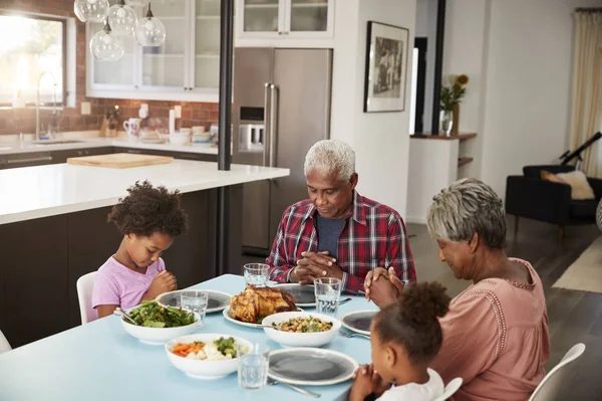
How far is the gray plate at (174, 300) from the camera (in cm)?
254.1
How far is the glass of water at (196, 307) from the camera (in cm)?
233.0
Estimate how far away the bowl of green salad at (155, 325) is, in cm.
220.3
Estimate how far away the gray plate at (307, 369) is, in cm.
200.0
